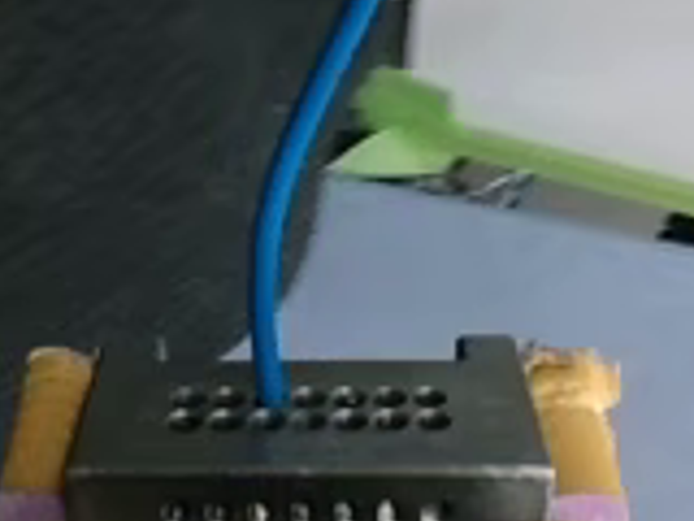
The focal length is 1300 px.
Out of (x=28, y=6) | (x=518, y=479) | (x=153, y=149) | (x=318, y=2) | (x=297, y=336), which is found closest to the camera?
(x=518, y=479)

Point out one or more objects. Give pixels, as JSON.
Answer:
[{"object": "connector", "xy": [305, 418]}]

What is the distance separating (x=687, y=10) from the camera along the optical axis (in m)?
0.605

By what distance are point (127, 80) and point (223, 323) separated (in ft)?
0.454

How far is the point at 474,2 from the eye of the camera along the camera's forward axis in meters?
0.674

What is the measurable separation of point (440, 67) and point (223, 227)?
0.179m

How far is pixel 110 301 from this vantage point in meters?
0.559

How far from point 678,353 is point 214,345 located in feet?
0.873

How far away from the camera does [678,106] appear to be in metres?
0.647

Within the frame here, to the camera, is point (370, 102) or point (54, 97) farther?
point (370, 102)

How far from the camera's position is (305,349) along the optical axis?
0.882 metres

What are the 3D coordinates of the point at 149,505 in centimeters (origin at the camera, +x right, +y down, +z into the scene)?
(-1.6, 2.0, 10.4)

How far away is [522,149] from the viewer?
2.396 ft

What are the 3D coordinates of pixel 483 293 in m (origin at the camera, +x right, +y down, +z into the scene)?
(0.080, 0.019, 0.767)

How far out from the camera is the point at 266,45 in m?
0.615

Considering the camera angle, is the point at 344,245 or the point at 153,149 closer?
the point at 153,149

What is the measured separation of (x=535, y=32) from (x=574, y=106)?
4.7 cm

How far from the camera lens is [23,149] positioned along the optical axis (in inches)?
20.12
